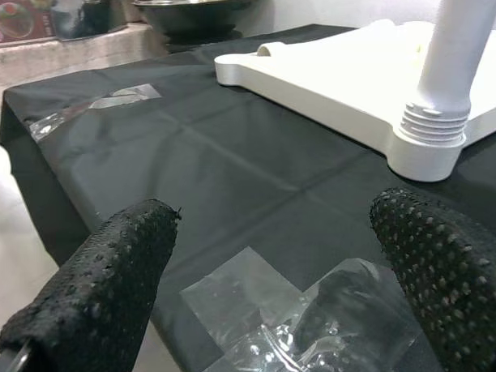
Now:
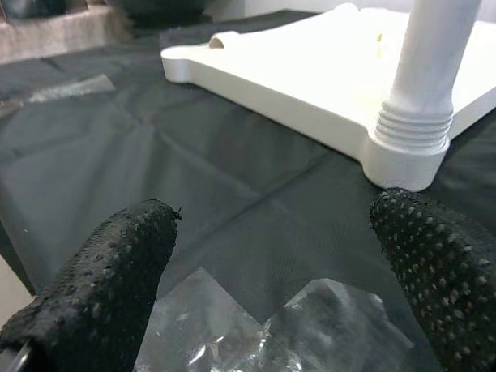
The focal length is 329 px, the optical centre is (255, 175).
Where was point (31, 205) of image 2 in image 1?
[98, 194]
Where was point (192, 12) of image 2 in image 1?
[224, 28]
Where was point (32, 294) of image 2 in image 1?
hidden
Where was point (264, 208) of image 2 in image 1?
[301, 200]
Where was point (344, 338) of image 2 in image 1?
[375, 304]
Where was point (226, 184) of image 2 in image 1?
[266, 179]
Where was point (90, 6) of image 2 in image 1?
[130, 25]
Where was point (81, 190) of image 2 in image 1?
[139, 182]
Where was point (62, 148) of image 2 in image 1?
[119, 148]
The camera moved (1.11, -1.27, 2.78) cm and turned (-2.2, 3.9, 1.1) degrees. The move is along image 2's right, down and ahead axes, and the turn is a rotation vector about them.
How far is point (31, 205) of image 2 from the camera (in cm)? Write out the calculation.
Match in image 1: (98, 194)
Lens distortion: small
With the camera's turn undone = (98, 194) rotated by (2.2, -3.9, -1.1) degrees = (70, 185)
Shift in x = 70 − 31 = 39 px
Pixels from centre = 70 − 255 = -185 px
Depth = (focal length × move right − pixels from centre × move ahead) ÷ shift = (329 × 1.11 − (-185) × 2.78) ÷ 39 = (365.19 − (-514.3)) ÷ 39 = 879.49 ÷ 39 = 22.6 cm
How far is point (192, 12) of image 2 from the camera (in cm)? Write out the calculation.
Match in image 1: (224, 28)
Lens distortion: small
With the camera's turn undone = (224, 28) rotated by (2.2, -3.9, -1.1) degrees = (197, 12)
Shift in x = 197 − 192 = 5 px, too small to triangulate
Depth ≈ 92.0 cm
